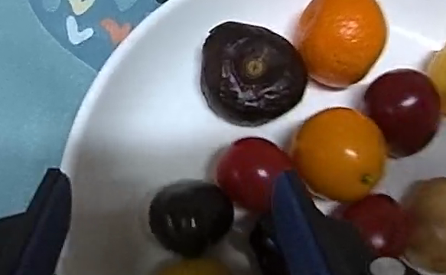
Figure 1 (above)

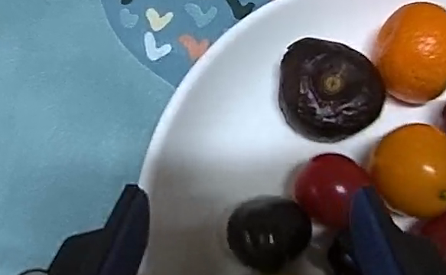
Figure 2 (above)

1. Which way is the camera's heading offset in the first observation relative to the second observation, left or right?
right
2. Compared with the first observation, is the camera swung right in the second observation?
no
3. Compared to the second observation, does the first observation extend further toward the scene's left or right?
right
